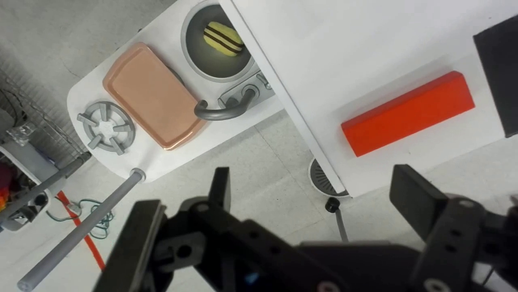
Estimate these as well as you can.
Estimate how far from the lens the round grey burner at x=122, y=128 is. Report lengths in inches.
roughly 28.2 in

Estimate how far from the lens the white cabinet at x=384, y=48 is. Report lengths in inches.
roughly 8.8 in

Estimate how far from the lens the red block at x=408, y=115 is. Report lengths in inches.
roughly 9.0 in

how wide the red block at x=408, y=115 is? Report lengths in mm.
roughly 31 mm

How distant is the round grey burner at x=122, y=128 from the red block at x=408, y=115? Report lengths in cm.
roughly 65.9 cm

